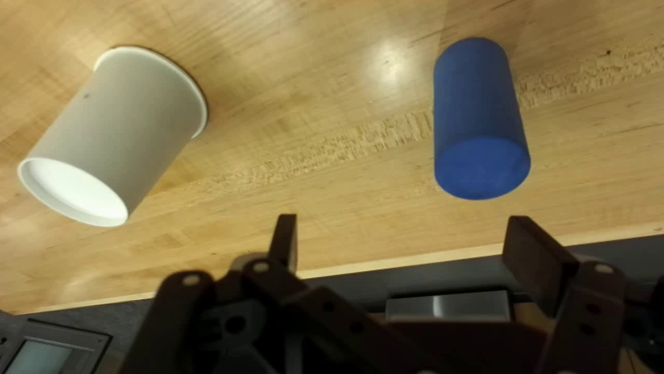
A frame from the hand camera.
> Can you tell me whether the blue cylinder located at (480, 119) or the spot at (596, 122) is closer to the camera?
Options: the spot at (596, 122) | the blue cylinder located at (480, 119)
the blue cylinder located at (480, 119)
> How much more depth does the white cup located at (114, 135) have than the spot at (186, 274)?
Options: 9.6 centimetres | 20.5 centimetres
9.6 centimetres
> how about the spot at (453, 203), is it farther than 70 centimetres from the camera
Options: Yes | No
No
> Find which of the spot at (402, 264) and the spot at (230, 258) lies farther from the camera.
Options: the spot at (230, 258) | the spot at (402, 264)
the spot at (230, 258)
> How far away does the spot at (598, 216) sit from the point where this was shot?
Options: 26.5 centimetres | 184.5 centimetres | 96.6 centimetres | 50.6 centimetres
26.5 centimetres
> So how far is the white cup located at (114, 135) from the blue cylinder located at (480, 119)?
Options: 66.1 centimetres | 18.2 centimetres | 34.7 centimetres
18.2 centimetres
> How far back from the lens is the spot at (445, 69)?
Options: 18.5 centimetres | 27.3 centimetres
18.5 centimetres
